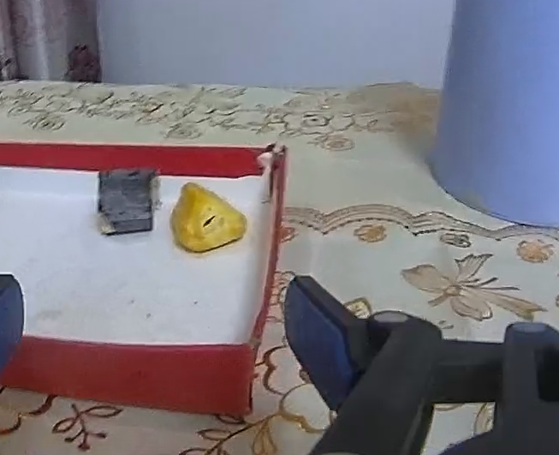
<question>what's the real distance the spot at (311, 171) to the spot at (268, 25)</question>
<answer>Just about 79.6 centimetres.</answer>
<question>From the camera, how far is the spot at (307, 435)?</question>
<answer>It's 23.7 centimetres away.</answer>
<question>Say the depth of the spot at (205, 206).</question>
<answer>Somewhere near 33.3 centimetres.</answer>
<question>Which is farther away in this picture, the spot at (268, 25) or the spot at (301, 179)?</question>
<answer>The spot at (268, 25) is the more distant one.</answer>
